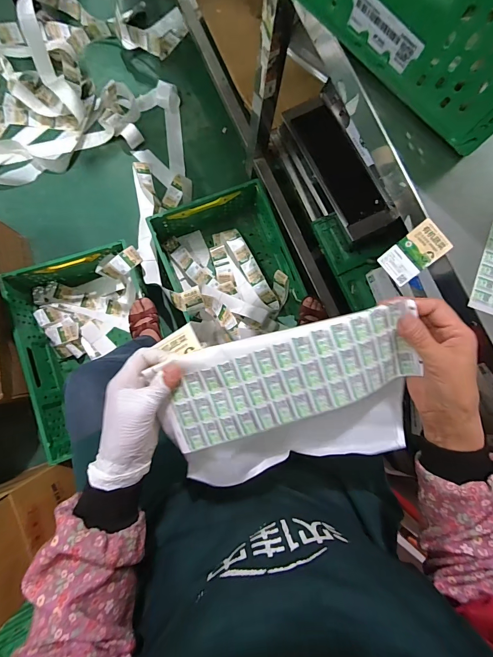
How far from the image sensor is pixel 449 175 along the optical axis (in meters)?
0.49

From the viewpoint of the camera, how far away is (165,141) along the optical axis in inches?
49.41

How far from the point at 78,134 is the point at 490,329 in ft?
4.74

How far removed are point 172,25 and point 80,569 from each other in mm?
1799

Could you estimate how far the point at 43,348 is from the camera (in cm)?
109.2

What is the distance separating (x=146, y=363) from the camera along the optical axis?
0.34 m

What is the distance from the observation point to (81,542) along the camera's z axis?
0.29 meters

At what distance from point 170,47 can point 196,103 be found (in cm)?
26.2

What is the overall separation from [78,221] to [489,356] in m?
1.33

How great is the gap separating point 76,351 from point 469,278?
1144mm

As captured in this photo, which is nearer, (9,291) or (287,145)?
(9,291)

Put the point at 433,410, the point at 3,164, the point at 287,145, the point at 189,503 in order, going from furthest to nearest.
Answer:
the point at 3,164 → the point at 287,145 → the point at 189,503 → the point at 433,410

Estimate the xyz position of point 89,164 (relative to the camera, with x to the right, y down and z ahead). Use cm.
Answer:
(-59.8, -62.7, 123.5)

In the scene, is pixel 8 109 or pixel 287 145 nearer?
pixel 287 145

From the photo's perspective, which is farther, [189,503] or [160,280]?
[160,280]

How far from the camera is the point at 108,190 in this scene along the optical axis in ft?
4.04

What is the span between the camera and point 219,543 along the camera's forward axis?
1.327ft

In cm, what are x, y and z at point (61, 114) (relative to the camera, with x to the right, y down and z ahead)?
(-69.2, -80.1, 121.1)

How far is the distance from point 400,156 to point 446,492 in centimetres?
44.7

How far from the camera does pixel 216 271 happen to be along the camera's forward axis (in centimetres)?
119.7

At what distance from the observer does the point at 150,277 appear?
110.1 centimetres

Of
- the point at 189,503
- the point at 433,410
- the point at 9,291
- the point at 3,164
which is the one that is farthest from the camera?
the point at 3,164

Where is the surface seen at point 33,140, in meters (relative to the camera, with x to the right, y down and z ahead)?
(-0.801, -0.706, 1.217)
